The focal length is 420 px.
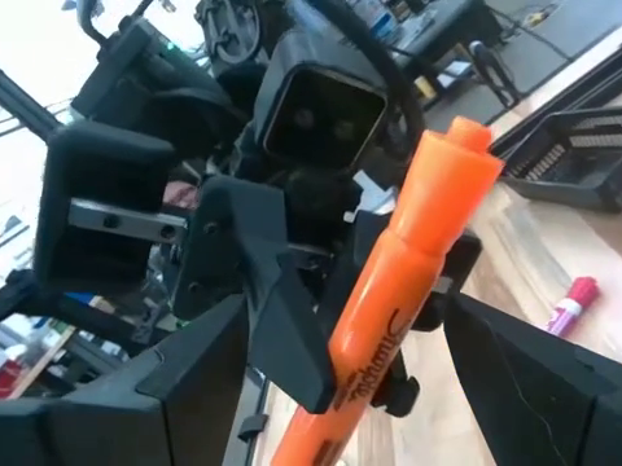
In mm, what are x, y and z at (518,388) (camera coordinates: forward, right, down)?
(75, 37, 28)

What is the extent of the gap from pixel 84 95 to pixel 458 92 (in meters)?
3.45

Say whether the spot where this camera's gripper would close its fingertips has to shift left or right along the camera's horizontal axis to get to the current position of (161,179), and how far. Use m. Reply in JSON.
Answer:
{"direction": "left", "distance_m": 0.065}

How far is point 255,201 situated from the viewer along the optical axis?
0.483ft

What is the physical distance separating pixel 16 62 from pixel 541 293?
4.02m

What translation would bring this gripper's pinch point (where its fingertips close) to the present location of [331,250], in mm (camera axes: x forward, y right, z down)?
(77, 0, -11)

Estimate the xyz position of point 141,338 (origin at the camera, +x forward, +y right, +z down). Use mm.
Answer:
(853, -346, 216)

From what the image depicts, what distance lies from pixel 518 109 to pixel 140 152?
0.72m

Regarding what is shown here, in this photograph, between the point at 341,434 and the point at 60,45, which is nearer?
the point at 341,434

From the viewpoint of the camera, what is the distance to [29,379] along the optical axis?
9.546ft

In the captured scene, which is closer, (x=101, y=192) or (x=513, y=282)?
(x=101, y=192)

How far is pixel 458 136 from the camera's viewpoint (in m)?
0.09

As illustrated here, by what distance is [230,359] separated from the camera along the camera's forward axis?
88mm

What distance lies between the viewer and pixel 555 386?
66mm

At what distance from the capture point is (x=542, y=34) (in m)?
3.00

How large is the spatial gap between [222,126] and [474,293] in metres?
0.36

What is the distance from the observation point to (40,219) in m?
0.14

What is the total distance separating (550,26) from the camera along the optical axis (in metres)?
3.00

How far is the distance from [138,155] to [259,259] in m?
0.06

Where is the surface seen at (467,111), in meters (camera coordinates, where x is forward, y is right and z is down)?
(2.919, 1.079, -0.837)

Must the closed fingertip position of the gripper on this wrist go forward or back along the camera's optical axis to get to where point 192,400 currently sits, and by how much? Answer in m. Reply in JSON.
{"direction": "back", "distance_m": 0.040}

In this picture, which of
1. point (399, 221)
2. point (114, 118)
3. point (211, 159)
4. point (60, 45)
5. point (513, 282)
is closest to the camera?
point (399, 221)

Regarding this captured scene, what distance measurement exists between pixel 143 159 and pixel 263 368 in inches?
3.28

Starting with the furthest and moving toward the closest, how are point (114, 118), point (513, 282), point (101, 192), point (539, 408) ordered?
point (513, 282), point (114, 118), point (101, 192), point (539, 408)

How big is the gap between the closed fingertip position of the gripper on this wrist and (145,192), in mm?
92

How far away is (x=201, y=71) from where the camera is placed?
0.23 meters

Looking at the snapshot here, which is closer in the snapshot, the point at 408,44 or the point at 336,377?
the point at 336,377
